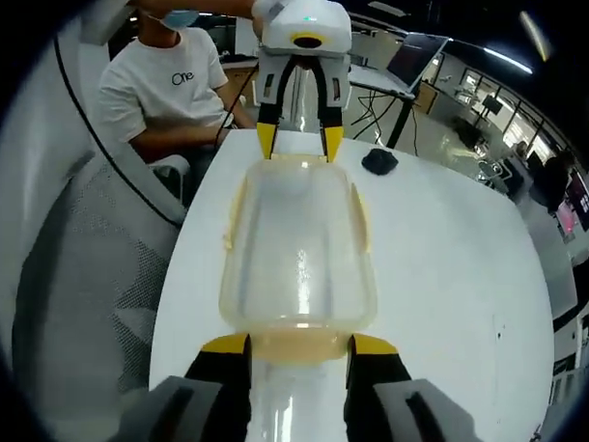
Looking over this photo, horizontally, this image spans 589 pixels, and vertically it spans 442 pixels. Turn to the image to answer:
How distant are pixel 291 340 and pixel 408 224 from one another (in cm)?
31.2

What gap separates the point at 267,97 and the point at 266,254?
166 mm

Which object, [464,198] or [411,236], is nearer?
[411,236]

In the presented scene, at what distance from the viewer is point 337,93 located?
6.98 inches

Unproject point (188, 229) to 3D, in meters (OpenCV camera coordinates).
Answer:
(-0.160, 0.010, 0.279)

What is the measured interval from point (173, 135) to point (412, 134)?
2.92 metres

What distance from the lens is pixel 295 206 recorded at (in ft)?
0.76

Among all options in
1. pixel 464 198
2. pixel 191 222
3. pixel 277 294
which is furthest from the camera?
pixel 464 198

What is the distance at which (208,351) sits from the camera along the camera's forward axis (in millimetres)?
75

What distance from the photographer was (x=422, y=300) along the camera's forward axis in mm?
242

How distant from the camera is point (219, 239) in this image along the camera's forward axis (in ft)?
0.90

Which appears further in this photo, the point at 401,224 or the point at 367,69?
the point at 367,69

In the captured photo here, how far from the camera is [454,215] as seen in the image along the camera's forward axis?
1.196 feet

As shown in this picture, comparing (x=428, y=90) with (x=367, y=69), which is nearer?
(x=367, y=69)

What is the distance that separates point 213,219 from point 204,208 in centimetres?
3.0

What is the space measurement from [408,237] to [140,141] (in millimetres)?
770

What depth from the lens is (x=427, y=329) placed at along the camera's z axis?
215 millimetres

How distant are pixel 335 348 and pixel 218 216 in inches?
10.04

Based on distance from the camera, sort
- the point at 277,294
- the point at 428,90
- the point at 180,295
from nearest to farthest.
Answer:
the point at 277,294
the point at 180,295
the point at 428,90

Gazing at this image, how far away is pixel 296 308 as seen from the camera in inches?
6.82

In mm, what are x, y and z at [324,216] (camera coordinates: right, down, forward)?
(34, -5, 224)

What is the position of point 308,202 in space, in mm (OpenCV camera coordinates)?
(16, -22, 233)

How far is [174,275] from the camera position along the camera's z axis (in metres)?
0.23
